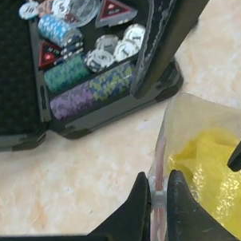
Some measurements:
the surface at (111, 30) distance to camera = 55.5 centimeters
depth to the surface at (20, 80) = 59.0 centimeters
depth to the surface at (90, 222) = 49.7 centimeters
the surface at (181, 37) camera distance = 14.0 centimeters
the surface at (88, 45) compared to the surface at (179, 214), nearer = The surface at (179, 214)
